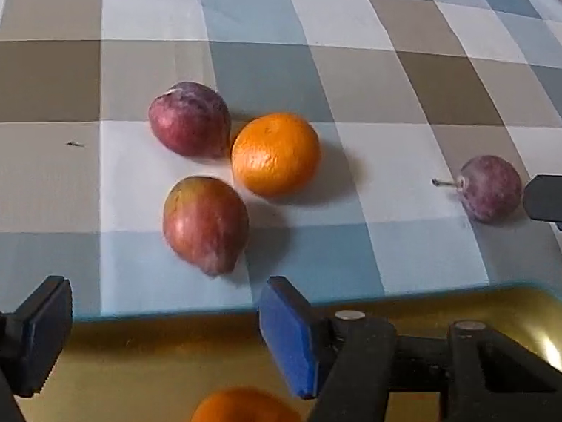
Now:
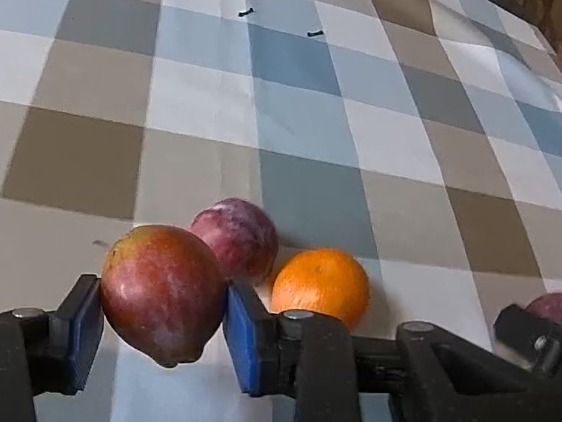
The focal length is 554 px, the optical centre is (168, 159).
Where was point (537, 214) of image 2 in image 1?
[494, 68]
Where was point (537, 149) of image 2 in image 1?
[490, 9]
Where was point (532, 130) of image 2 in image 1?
out of view
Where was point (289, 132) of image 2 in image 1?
[237, 22]
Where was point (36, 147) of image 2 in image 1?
[6, 74]
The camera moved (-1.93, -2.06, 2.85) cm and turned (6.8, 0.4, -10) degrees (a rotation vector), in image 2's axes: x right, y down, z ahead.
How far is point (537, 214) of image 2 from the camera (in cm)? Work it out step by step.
In image 1: (494, 68)
Lens distortion: too large to triangulate
Estimated depth ≈ 31.9 cm
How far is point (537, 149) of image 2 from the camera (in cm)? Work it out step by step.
In image 1: (490, 9)
Lens distortion: too large to triangulate
Estimated depth ≈ 37.3 cm
